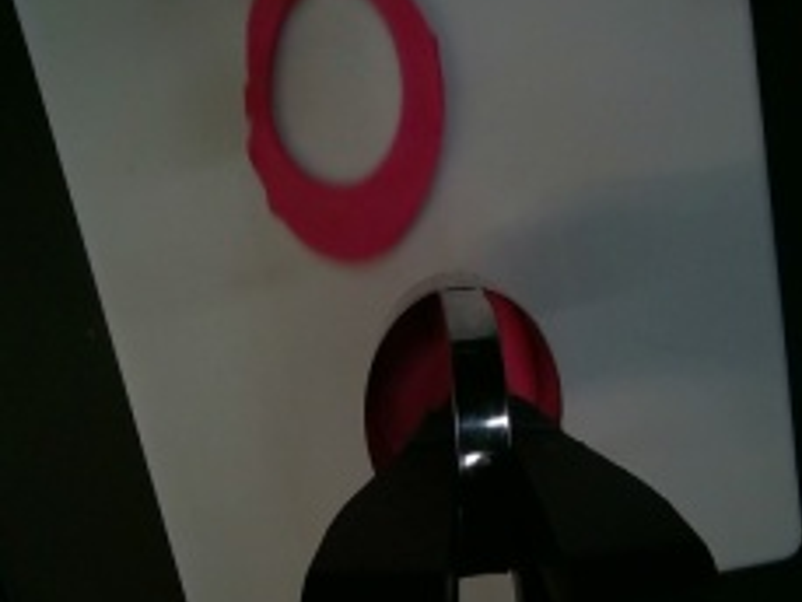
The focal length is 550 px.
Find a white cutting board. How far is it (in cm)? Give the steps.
Location: (604, 166)
Endpoints: (102, 290), (767, 217)
Span in the image = √((767 - 102)² + (290 - 217)²) = 669 px
Real span ≈ 27.1 cm
Distance from the camera = focal length × real span / span in the image = 550 × 27.1 / 669 = 22.3 cm
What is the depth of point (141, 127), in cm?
22.5
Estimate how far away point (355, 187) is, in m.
0.216
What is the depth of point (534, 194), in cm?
20.9
